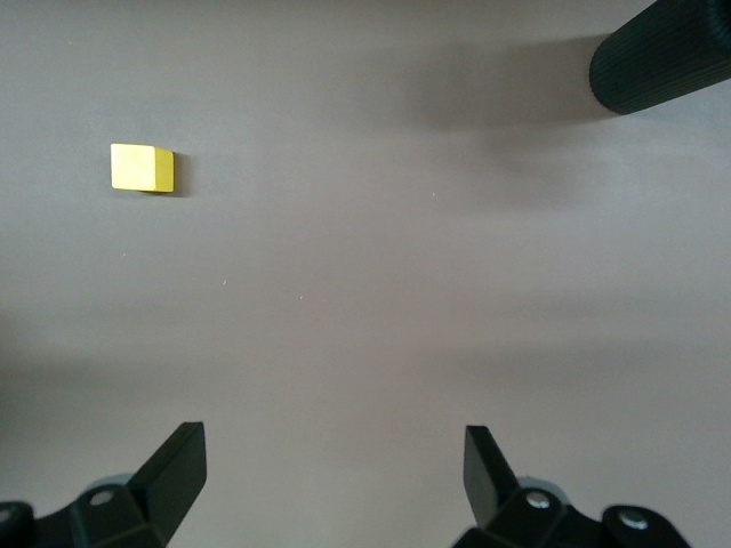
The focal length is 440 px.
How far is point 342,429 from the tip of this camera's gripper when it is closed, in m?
0.44

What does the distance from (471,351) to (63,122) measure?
57.2cm

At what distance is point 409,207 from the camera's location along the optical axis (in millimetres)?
537

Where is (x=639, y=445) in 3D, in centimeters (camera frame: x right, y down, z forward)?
(35.6, 22.4, 57.6)

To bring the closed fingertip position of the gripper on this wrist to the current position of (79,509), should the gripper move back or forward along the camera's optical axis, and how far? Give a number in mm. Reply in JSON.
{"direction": "back", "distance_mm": 64}

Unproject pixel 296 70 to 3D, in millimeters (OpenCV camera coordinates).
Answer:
(-84, -241, 515)

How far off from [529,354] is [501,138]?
27.0 centimetres

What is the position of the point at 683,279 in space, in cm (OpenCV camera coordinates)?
(39.1, 0.4, 54.3)

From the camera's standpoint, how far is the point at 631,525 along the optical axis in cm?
9.4

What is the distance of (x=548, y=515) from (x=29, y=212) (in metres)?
0.66

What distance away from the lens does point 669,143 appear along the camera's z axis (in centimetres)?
52.0

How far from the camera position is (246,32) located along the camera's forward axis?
0.51m

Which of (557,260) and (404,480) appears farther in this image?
(404,480)

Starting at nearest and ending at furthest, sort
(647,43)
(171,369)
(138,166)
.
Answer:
(647,43), (138,166), (171,369)

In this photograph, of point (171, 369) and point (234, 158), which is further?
point (171, 369)

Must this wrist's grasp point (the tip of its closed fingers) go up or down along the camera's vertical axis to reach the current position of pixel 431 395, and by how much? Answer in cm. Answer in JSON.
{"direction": "down", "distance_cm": 9.5}

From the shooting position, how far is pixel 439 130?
0.52 m

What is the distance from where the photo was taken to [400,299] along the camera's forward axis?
55.4 centimetres

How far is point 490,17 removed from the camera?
1.652 ft

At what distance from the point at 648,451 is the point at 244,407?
0.53 metres

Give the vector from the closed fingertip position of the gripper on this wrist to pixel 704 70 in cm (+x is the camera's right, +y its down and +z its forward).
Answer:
(28.2, -22.6, 19.0)

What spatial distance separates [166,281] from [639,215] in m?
0.59

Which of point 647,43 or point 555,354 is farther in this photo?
point 555,354

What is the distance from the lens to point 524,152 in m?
0.53

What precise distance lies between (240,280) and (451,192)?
282 millimetres

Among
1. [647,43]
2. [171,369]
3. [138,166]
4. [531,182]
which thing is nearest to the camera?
[647,43]

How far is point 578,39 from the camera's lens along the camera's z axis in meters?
0.51
